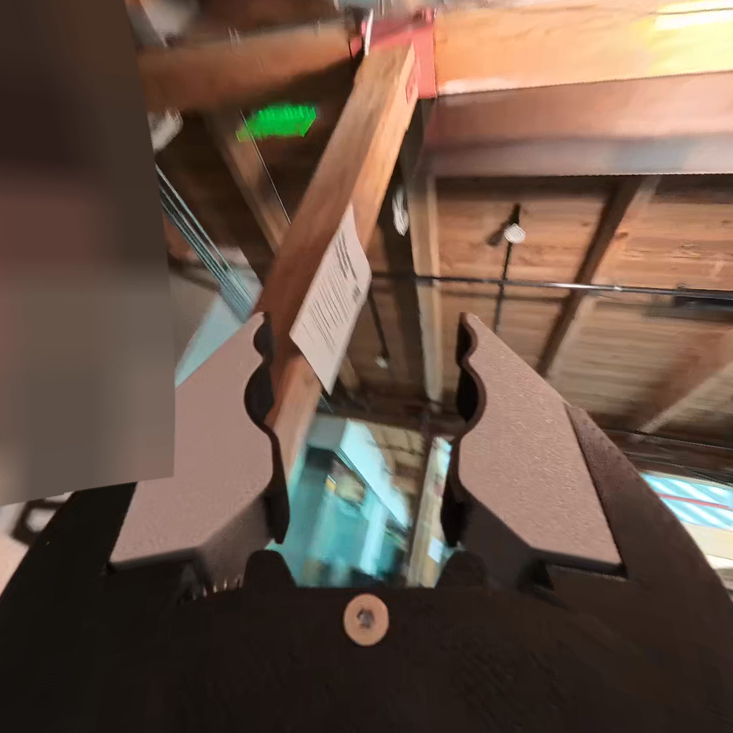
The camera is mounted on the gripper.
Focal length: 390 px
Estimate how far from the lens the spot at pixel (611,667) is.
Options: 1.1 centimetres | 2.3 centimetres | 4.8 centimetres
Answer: 4.8 centimetres
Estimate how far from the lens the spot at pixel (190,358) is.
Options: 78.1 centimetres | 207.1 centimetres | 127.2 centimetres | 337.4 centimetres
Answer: 337.4 centimetres
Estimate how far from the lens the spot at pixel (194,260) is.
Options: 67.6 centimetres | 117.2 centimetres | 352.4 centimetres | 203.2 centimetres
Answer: 352.4 centimetres
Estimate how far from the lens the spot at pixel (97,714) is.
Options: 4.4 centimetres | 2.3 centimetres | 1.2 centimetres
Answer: 4.4 centimetres
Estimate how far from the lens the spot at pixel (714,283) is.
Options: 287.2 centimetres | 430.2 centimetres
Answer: 287.2 centimetres
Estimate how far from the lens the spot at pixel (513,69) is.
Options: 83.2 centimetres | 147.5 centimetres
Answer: 147.5 centimetres
